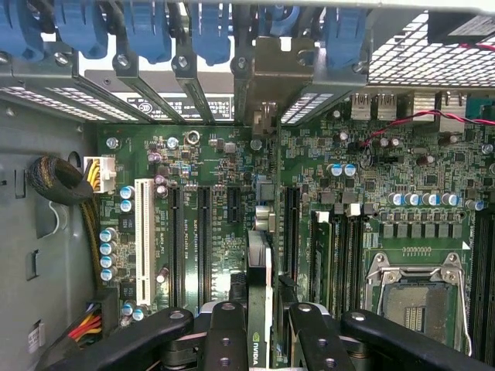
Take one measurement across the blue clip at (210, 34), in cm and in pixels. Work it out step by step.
Physical size ≈ 1.1 cm
Edge pixels: (191, 34), (228, 34)
Size in the image = 228 - 191 = 37 px
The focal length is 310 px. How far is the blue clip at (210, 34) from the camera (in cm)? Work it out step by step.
Depth = focal length * physical size / size in the image = 310 * 1.1 / 37 = 9.2 cm
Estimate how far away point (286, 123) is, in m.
0.20
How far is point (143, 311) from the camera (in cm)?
21.5
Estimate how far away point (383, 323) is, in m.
0.10
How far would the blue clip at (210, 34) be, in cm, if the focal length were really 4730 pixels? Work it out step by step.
Depth = focal length * physical size / size in the image = 4730 * 1.1 / 37 = 140.6 cm
